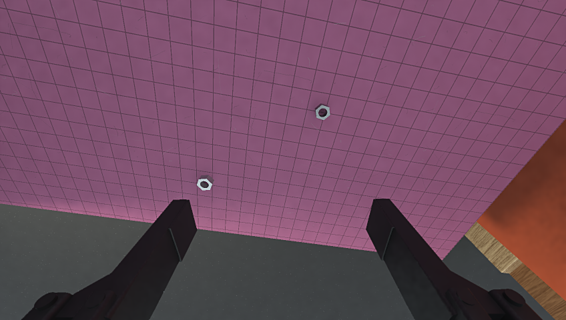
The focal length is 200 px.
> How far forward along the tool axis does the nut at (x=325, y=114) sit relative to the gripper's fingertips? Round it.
Approx. 15cm.
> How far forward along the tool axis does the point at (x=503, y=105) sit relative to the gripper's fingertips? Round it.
Approx. 15cm.
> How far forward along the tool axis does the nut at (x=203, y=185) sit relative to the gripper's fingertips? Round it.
Approx. 16cm.
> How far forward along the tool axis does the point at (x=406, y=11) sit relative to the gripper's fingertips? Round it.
Approx. 15cm.
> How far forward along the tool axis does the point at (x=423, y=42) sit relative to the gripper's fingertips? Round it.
Approx. 15cm.
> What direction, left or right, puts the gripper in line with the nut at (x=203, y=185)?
Left.
